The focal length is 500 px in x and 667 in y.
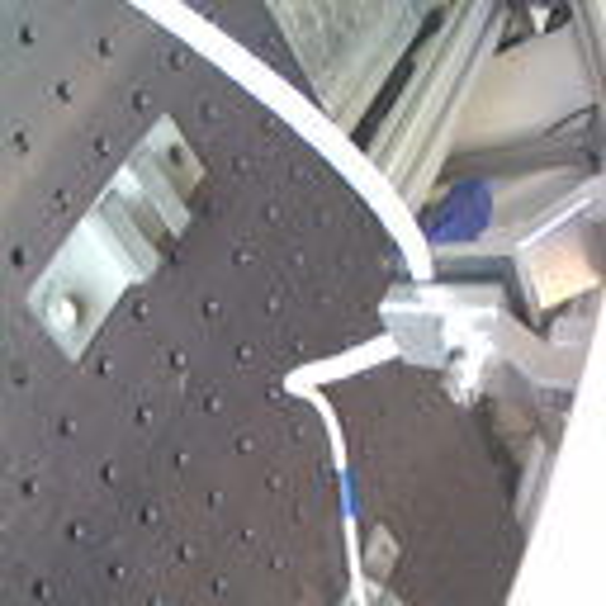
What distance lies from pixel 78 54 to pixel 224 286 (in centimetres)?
10.6

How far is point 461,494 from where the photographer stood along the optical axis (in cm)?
37.0

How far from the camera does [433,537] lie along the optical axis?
34.8 cm

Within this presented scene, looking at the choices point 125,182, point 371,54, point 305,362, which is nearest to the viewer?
point 125,182

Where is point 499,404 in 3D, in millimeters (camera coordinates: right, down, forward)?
(532, 204, 1236)

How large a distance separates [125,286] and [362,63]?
0.361 m

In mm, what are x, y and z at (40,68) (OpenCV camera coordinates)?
(-108, -73, 181)

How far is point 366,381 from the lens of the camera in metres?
0.299

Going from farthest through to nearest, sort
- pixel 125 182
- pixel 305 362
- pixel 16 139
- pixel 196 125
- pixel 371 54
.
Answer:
pixel 371 54 → pixel 305 362 → pixel 196 125 → pixel 125 182 → pixel 16 139

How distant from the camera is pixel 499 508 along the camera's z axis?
0.412m

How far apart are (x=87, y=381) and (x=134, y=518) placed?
0.052 m

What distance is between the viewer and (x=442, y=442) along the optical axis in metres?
0.352

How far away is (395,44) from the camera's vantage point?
0.518 metres

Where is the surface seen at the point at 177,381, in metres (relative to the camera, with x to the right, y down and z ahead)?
(-0.056, 0.027, 0.223)

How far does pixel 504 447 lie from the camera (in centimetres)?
118.3

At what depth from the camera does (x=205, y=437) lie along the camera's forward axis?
0.232m

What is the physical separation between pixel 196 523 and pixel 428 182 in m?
0.244

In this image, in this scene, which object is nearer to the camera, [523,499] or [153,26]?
[153,26]

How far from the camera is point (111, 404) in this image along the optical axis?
203mm

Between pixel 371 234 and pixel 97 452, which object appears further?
pixel 371 234

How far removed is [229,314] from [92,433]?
79 millimetres

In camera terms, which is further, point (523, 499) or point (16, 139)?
point (523, 499)

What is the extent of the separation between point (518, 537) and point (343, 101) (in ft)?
1.199
